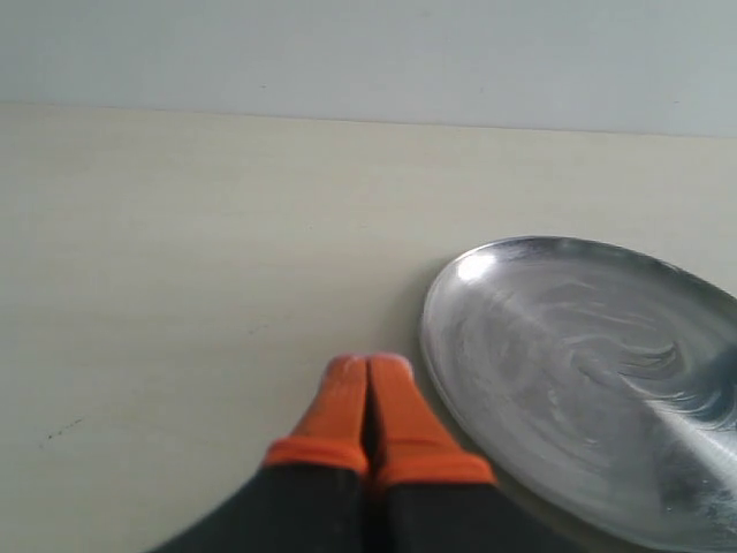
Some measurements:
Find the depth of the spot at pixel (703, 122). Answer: Roughly 70.7 cm
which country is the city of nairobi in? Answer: nairobi is in kenya.
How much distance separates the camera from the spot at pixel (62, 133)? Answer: Roughly 56.9 cm
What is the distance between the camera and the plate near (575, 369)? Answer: Roughly 36.2 cm
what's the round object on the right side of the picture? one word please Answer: plate
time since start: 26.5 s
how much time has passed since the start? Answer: 26.5 seconds
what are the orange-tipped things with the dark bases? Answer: they're the fingers of the gripper.
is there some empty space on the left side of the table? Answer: yes, the left side of the table is mostly clear.
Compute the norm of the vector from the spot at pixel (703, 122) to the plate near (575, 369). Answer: Roughly 50.3 cm
